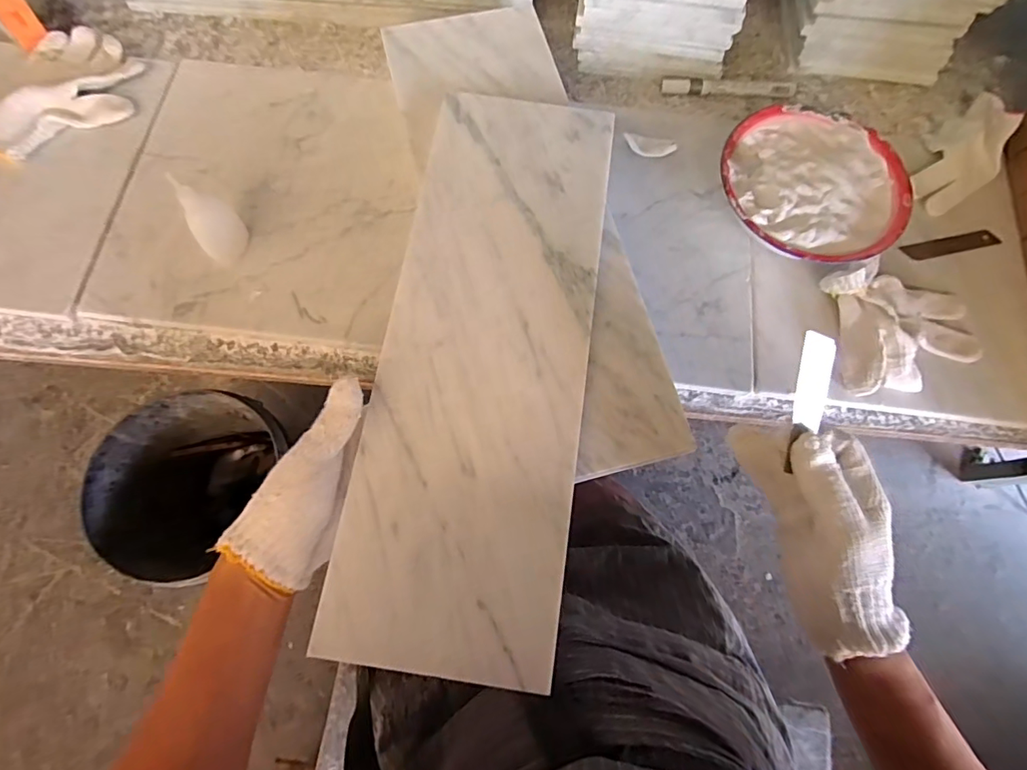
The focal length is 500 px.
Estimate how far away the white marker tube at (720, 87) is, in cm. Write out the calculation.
Endpoints: (660, 86), (796, 90)
True size ≈ 15.0 cm
Apparent size = √((796 - 660)² + (90 - 86)²) = 136 px
Depth = focal length × true size / apparent size = 500 × 15.0 / 136 = 55.1 cm
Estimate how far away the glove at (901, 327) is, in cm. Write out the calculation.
Endpoints: (837, 350), (983, 350)
True size ≈ 12.9 cm
Apparent size = 983 - 837 = 146 px
Depth = focal length × true size / apparent size = 500 × 12.9 / 146 = 44.2 cm
